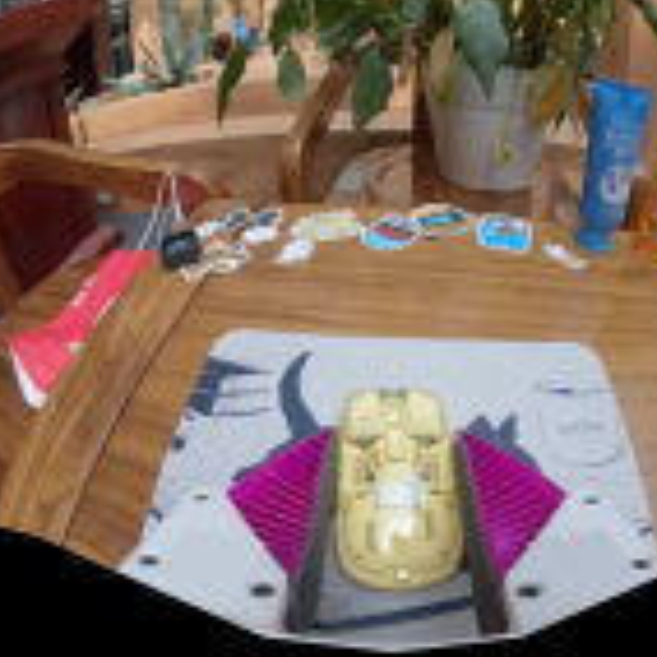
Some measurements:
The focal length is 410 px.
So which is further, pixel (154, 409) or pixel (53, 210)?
Between pixel (154, 409) and pixel (53, 210), the greater distance from the camera belongs to pixel (53, 210).

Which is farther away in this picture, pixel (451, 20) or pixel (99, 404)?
In terms of distance to the camera, between pixel (451, 20) and pixel (99, 404) the larger belongs to pixel (451, 20).

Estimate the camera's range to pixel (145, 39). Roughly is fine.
The estimated depth of pixel (145, 39) from the camera is 366 cm.

